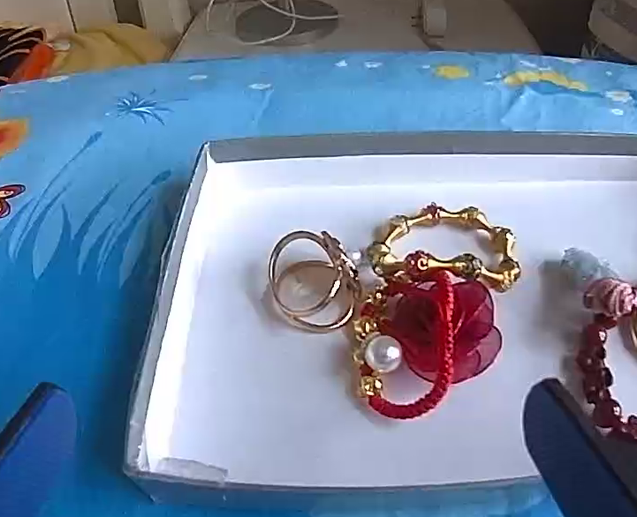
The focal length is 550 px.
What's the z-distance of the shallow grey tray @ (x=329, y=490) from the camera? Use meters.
0.153 m, roughly.
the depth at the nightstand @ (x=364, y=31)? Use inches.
Somewhere near 28.4 in.
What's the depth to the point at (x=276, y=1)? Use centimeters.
The camera is 75.0 cm from the point at (x=276, y=1).
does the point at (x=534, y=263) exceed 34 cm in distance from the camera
no
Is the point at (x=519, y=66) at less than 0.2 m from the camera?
no
